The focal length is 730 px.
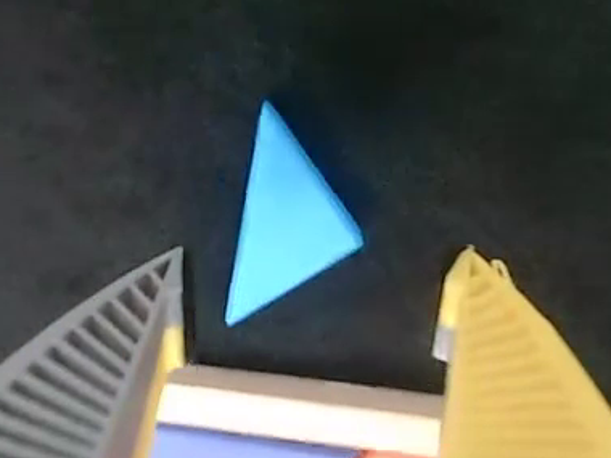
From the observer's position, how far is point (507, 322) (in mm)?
112

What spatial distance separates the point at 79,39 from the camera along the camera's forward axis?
0.136 m

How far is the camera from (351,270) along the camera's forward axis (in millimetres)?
159

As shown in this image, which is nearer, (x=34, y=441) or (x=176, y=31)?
(x=34, y=441)

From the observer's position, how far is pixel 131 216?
0.496ft

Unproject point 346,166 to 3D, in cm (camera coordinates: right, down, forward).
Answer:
(0.8, -1.3, 15.0)

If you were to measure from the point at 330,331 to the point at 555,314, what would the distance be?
47 mm

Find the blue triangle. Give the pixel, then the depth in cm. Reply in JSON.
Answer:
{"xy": [288, 216], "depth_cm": 14.4}

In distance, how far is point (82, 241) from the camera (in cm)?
15.4

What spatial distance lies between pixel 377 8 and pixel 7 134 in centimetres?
7.8

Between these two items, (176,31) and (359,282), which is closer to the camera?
(176,31)

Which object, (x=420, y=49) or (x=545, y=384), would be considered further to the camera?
(x=420, y=49)

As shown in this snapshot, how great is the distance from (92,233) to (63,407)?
0.218 feet

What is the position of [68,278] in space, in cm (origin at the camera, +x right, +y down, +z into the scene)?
(-5.2, 1.1, 15.8)

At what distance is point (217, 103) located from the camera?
0.462 ft

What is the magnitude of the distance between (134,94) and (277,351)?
66mm

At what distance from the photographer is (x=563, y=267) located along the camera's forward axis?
0.158 metres

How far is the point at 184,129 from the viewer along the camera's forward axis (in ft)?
0.468
